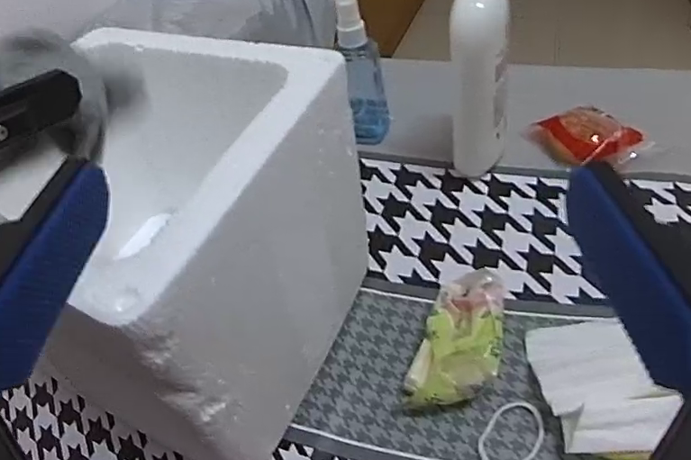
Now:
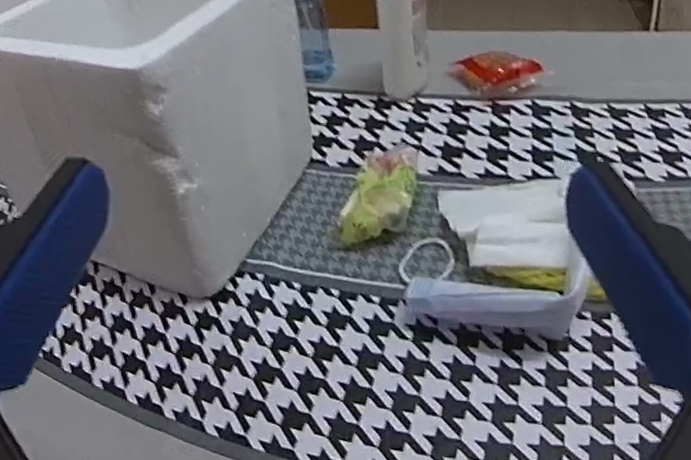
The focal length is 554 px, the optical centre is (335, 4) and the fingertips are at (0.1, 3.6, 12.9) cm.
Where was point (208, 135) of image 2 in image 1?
[237, 335]
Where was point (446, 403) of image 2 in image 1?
out of view
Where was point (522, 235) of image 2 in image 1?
[632, 416]
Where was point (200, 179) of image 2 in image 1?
[229, 395]
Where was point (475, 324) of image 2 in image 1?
out of view
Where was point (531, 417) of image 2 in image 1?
out of view
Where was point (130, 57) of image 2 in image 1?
[124, 302]
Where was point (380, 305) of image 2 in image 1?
out of view
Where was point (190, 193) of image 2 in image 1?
[218, 414]
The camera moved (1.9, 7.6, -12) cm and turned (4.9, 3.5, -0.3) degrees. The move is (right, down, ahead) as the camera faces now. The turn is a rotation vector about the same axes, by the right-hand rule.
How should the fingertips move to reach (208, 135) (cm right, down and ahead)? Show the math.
Match in image 1: (237, 335)
Lens distortion: too large to triangulate
Depth ~ 28.9 cm
Right of the camera ~ -6.9 cm
Down from the camera ~ 7.1 cm
Offset = (right, down, depth) - fingertips = (-6.9, 7.1, 28.9) - (0.1, 3.6, 12.9) = (-7.0, 3.5, 16.0) cm
Is that point where the fingertips would close? no
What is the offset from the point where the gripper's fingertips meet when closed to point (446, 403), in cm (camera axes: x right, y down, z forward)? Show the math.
Match in image 1: out of view, so can't triangulate
Depth ~ 21.4 cm
Right of the camera ~ 5.4 cm
Down from the camera ~ 19.5 cm
Offset = (right, down, depth) - fingertips = (5.4, 19.5, 21.4) - (0.1, 3.6, 12.9) = (5.3, 15.9, 8.5) cm
Is that point where the fingertips would close? no
